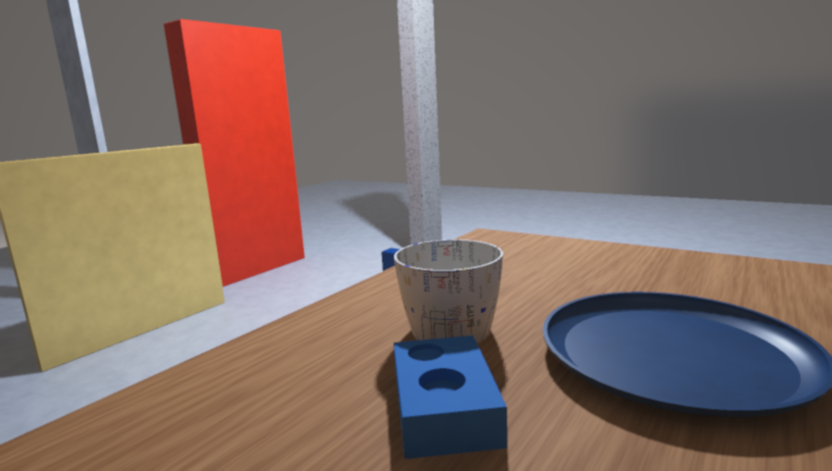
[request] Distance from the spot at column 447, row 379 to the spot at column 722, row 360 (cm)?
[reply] 19.9
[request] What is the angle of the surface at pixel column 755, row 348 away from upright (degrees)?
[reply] 90
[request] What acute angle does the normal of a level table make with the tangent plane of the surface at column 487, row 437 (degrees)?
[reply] 0
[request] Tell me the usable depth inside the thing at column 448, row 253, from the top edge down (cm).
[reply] 6.3
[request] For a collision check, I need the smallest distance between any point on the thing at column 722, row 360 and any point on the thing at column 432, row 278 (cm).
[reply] 4.0
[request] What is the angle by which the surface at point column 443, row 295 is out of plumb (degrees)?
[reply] 7
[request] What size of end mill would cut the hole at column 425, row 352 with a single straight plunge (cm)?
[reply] 2.5
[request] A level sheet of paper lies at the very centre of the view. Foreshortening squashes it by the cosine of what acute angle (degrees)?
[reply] 76
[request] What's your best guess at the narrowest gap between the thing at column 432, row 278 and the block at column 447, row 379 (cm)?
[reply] 2.7
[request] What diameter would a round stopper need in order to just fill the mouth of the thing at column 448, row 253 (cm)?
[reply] 8.7
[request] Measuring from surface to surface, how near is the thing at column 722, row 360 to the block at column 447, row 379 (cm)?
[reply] 5.4
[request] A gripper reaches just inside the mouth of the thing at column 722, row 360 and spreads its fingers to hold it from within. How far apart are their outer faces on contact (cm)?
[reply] 18.0
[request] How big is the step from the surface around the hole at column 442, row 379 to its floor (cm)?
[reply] 0.9
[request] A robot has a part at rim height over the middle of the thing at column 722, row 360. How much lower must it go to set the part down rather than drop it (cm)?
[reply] 1.2
